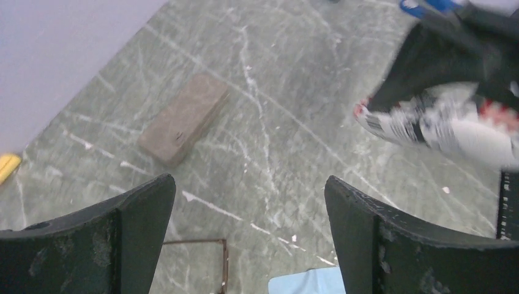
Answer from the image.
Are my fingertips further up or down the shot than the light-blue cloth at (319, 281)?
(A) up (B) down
A
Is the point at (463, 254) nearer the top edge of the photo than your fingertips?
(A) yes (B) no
B
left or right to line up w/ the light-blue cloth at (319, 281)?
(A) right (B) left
A
